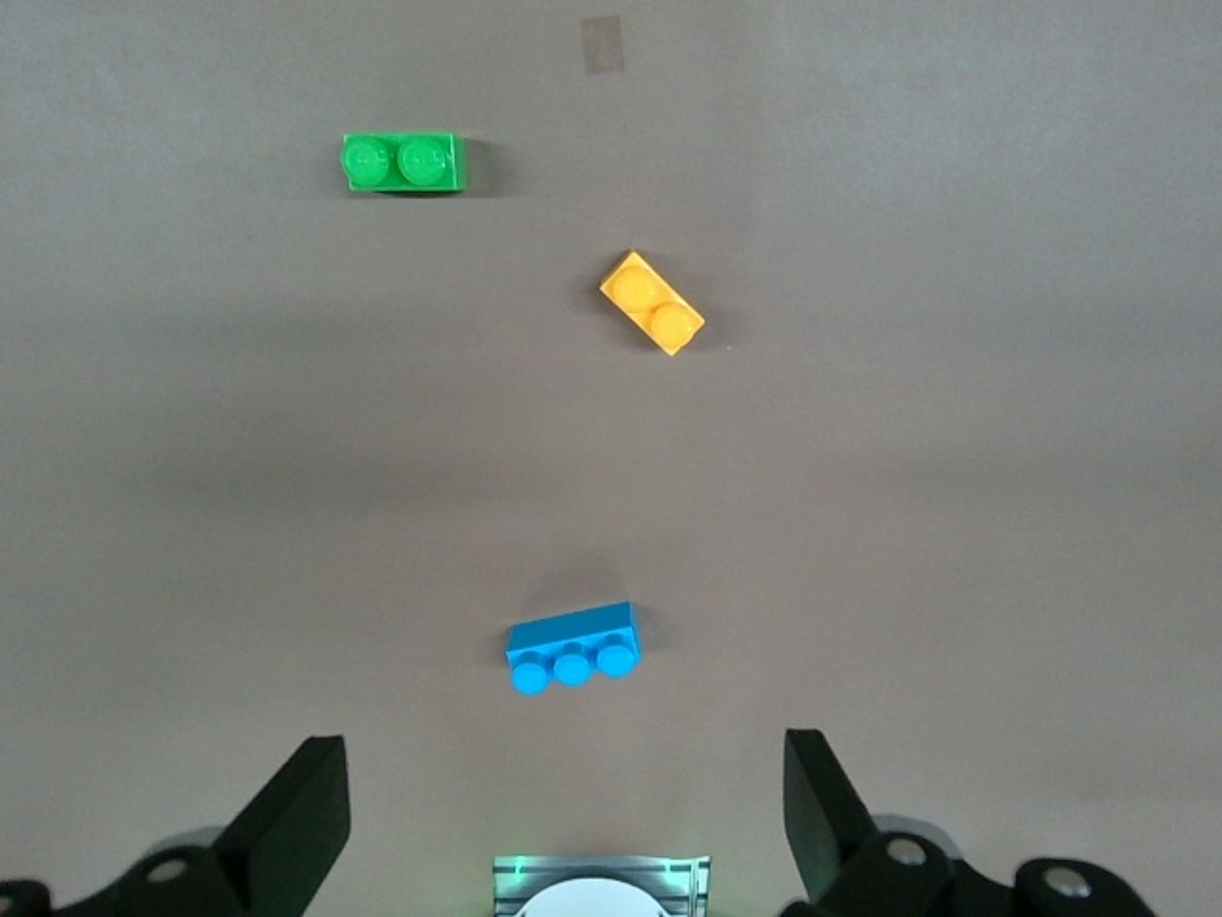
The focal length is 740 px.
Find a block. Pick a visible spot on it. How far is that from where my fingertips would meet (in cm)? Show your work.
Where the fingertips would meet: pixel (570, 746), depth: about 16.4 cm
Block: pixel (634, 285), depth: about 44.7 cm
Forward = object depth - fingertip depth = 44.7 - 16.4 = 28.3 cm
Right of the fingertips: about 2.1 cm
Down from the fingertips: about -17.1 cm
Distance = sqrt(forward^2 + right^2 + down^2) = sqrt(28.3^2 + 2.1^2 + (-17.1)^2) = 33.1 cm
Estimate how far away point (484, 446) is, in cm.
52.4
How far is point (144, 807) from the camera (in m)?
0.628
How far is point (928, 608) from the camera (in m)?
0.578
